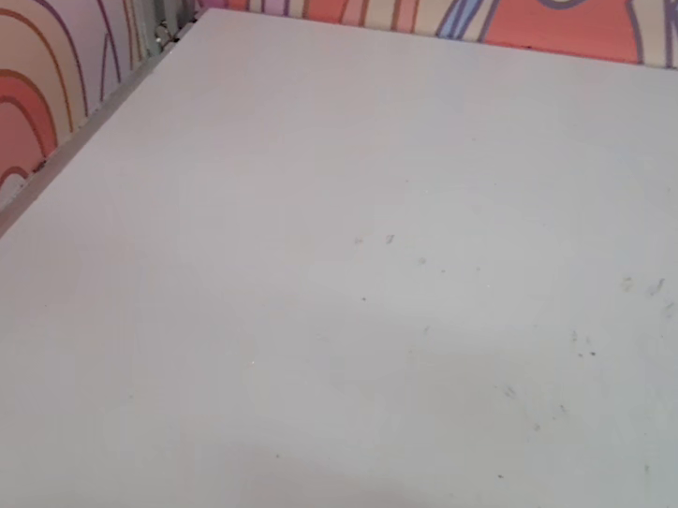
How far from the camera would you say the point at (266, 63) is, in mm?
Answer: around 400 mm
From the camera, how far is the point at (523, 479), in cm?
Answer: around 21.1 cm
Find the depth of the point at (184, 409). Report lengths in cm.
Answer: around 21.8 cm
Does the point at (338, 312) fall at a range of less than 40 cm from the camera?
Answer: yes
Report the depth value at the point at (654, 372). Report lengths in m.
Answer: around 0.247 m
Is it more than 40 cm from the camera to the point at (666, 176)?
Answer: no
